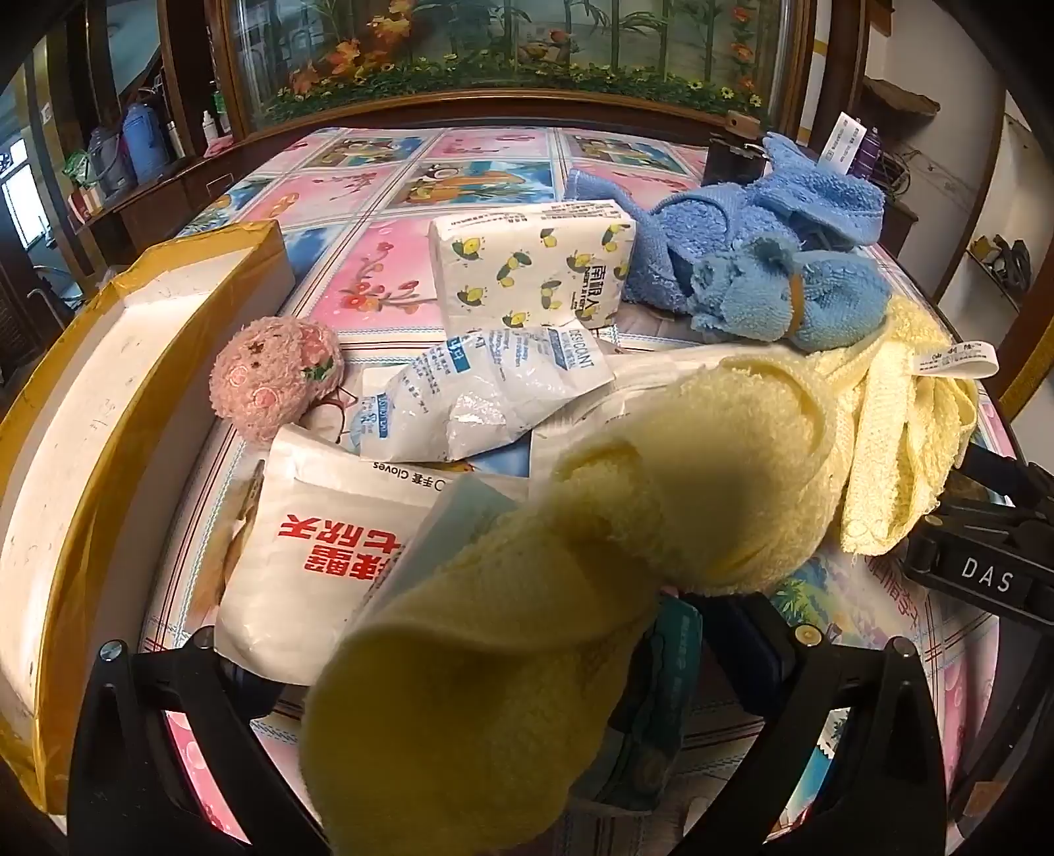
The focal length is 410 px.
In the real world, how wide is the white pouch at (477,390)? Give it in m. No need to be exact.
0.04
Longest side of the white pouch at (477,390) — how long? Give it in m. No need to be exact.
0.08
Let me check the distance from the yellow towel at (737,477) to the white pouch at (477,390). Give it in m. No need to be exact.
0.08
